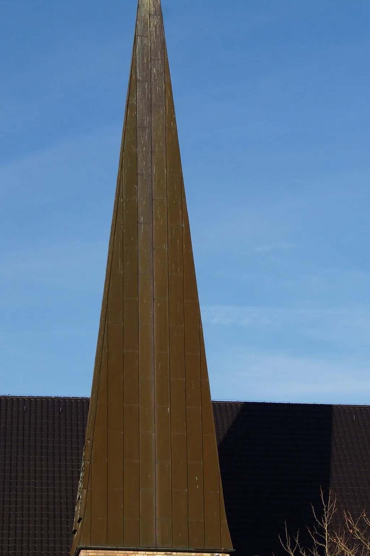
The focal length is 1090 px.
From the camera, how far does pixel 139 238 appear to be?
2707cm

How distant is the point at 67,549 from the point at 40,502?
186 centimetres

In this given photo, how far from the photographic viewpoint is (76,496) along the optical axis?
107 feet

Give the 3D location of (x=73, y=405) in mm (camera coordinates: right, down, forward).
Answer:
(-3730, 4256, 36286)

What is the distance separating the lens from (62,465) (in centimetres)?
3401

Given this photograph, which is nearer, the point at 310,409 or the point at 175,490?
the point at 175,490

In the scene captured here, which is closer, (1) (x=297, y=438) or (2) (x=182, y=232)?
(2) (x=182, y=232)

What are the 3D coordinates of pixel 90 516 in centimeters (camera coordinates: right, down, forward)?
(-210, 527, 2404)

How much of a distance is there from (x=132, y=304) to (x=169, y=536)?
5604mm

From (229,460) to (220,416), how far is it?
224 cm

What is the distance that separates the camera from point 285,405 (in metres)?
36.4

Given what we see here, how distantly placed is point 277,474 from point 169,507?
9786mm

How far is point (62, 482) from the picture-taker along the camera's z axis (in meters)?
33.4

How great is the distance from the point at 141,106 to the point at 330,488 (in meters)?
13.2

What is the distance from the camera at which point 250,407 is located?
36131mm

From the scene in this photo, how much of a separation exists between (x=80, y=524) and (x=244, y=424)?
12073 millimetres

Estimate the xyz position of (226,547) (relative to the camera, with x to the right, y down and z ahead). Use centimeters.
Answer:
(94, 605, 2445)

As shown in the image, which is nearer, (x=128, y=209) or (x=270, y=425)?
(x=128, y=209)

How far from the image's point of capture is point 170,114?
28038 mm

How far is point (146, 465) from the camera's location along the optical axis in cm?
2480

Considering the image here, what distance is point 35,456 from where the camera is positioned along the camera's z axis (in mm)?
34185
